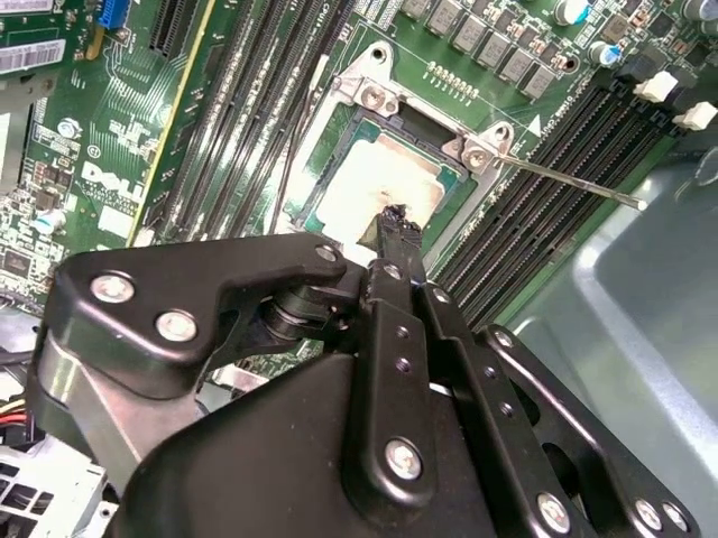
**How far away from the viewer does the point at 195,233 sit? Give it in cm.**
19.3 centimetres

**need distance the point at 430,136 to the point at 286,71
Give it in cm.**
5.9 centimetres

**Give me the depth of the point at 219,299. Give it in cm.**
8.0 centimetres

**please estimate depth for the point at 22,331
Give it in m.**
0.241 metres

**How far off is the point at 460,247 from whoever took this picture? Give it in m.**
0.199 metres

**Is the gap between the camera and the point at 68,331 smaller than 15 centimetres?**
yes

